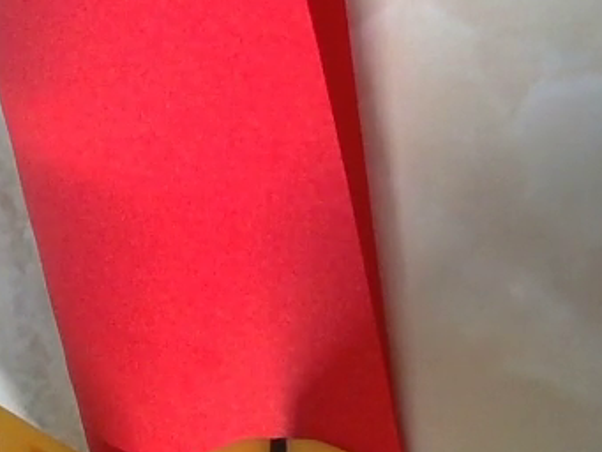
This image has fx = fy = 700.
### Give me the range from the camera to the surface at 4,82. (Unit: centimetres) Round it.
15

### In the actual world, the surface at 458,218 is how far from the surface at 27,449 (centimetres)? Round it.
12

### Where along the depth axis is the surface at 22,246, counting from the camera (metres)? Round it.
0.17

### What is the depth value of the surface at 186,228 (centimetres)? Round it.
11

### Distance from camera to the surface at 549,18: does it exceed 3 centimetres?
yes

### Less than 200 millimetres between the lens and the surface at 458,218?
yes

